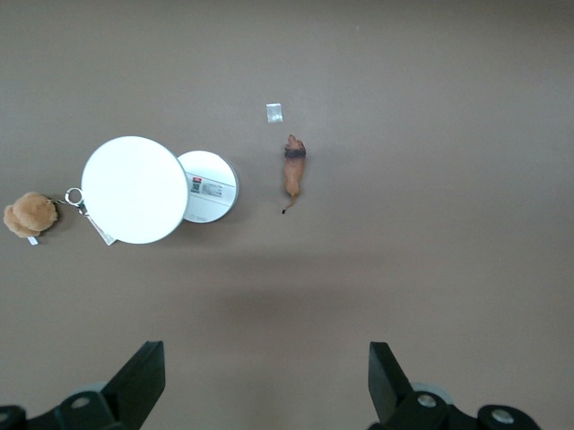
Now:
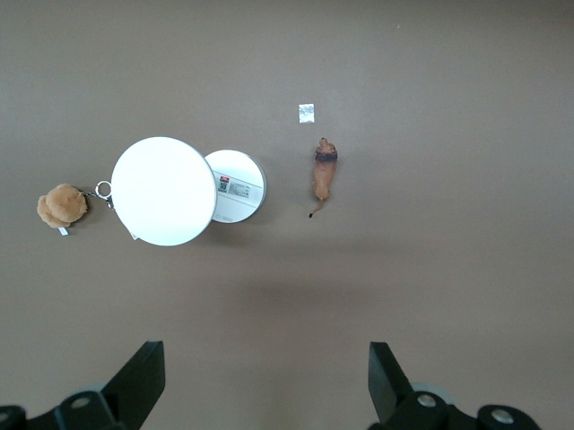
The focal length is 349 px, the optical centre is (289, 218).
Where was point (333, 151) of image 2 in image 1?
[301, 147]
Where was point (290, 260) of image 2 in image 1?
[265, 256]
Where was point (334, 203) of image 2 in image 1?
[306, 199]
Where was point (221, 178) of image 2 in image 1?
[194, 179]
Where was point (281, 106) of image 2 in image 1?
[249, 106]
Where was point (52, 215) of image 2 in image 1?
[20, 224]
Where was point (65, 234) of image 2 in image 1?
[35, 243]
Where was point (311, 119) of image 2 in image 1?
[279, 118]
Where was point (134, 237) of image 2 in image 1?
[109, 242]
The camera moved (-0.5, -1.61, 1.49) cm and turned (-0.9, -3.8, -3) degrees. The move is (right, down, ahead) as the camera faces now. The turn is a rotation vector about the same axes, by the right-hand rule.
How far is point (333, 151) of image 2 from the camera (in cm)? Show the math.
Same point in image 1: (301, 147)
Lens distortion: small
Corrected for the turn = (301, 147) rotated by (0.9, 3.8, 3) degrees = (328, 142)
Parallax in y = 142 - 151 = -9 px, too small to triangulate
Depth by eye ≈ 50.9 cm
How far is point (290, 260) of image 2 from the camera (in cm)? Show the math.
Same point in image 1: (265, 256)
Lens distortion: small
Corrected for the turn = (265, 256) rotated by (0.9, 3.8, 3) degrees = (286, 250)
Parallax in y = 250 - 260 = -10 px
Pixels from centre = 250 - 218 = 32 px
Depth = (focal length · move down - pixels from centre · move ahead) / parallax = (349 · (-1.61) - 32 · 1.49) / (-10) = (-561.89 - 47.68) / (-10) = -609.57 / (-10) = 61.0 cm
